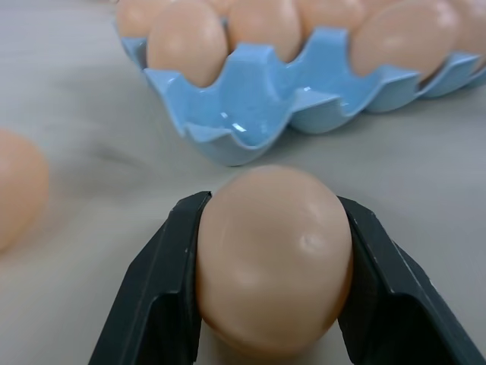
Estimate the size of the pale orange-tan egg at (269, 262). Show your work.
Real span ≈ 4.4 cm
Edge pixels: (249, 347), (293, 169)
Apparent span = √((293 - 249)² + (347 - 169)²) = 183 px
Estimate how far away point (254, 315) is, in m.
0.062
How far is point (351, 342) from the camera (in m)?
0.068
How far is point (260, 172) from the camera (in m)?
0.079
